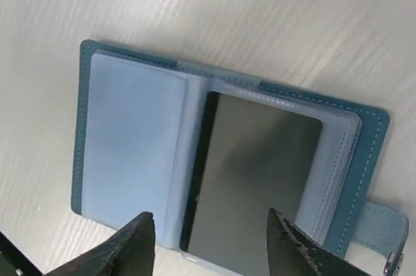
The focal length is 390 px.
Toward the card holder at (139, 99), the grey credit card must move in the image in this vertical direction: up.
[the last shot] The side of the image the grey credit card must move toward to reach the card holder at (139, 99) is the left.
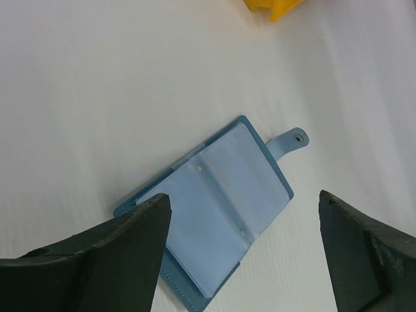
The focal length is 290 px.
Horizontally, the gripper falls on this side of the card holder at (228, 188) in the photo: right
